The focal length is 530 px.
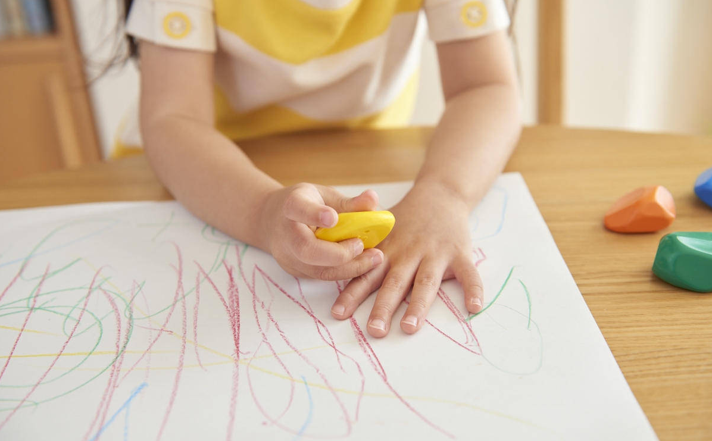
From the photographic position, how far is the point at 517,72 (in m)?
0.58

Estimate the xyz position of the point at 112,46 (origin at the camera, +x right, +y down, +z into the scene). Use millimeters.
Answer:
(-579, -413, 1259)

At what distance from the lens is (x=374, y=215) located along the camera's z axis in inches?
11.3

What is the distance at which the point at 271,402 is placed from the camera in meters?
0.24

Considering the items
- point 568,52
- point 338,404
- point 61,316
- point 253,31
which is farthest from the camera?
point 568,52

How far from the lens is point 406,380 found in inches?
9.6

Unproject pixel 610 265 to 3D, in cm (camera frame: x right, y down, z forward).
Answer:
(15, 3, 32)

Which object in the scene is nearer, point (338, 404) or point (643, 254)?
point (338, 404)

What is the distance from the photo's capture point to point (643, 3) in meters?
1.15

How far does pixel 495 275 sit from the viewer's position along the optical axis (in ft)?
1.04

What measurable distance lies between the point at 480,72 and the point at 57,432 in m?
0.43

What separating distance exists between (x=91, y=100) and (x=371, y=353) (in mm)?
1240

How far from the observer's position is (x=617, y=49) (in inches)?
46.1

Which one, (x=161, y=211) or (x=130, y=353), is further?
(x=161, y=211)

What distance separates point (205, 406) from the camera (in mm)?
236

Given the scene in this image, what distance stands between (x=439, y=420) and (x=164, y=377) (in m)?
0.13

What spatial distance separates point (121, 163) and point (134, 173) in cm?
4

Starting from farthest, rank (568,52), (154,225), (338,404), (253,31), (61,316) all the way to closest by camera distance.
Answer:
(568,52)
(253,31)
(154,225)
(61,316)
(338,404)

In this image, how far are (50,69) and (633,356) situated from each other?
1.34 m

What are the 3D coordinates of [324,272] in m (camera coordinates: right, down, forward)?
(-0.02, 0.03, 0.31)

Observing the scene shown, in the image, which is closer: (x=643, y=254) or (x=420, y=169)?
(x=643, y=254)

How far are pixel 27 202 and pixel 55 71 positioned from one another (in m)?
0.92

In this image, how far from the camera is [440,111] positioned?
1224 millimetres
